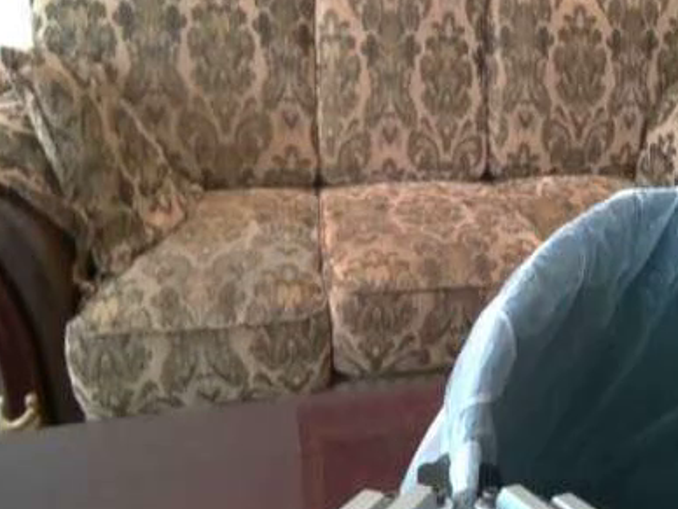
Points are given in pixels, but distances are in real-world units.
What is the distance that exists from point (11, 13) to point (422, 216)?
54.53 inches

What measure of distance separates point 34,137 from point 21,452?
0.708 m

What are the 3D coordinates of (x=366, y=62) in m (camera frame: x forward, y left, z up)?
(1.744, -0.089, 0.434)

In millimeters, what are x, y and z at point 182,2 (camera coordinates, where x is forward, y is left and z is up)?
(1688, 421, 521)

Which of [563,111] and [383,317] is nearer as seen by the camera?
[383,317]

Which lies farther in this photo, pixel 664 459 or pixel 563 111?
pixel 563 111

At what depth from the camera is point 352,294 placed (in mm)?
1256

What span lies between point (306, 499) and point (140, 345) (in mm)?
630

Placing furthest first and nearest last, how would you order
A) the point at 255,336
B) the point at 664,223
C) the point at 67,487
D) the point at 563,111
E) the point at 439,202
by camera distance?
the point at 563,111, the point at 439,202, the point at 255,336, the point at 67,487, the point at 664,223

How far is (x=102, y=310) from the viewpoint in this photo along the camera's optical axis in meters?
1.263

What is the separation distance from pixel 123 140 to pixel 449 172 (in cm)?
92.2

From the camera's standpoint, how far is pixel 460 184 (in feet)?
5.691

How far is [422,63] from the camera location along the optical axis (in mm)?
1749

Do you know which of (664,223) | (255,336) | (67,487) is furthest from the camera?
(255,336)

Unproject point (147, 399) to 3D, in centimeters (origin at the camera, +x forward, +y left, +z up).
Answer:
(125.9, 39.2, -22.9)

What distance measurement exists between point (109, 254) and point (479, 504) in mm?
1293

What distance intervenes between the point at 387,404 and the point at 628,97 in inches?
55.01

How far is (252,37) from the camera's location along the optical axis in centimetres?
171.6

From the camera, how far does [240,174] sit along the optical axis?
68.93 inches

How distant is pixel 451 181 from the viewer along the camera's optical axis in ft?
5.885

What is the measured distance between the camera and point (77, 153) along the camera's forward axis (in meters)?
1.335

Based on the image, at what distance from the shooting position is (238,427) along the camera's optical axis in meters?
0.847

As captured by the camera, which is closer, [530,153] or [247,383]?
[247,383]
